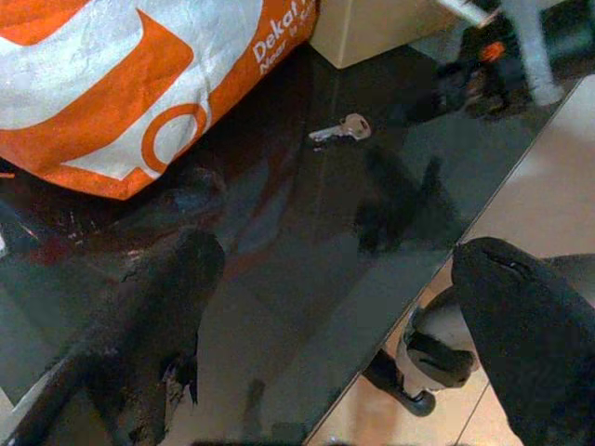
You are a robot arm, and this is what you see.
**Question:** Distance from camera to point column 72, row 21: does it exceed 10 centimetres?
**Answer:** yes

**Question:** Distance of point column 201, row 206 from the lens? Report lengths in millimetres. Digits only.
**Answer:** 296

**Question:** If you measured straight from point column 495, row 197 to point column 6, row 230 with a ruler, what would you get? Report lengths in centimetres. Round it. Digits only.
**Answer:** 39

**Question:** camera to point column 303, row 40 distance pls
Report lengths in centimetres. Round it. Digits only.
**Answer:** 36

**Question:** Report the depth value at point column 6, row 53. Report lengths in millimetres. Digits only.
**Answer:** 178

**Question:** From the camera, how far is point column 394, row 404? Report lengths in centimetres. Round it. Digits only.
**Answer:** 82

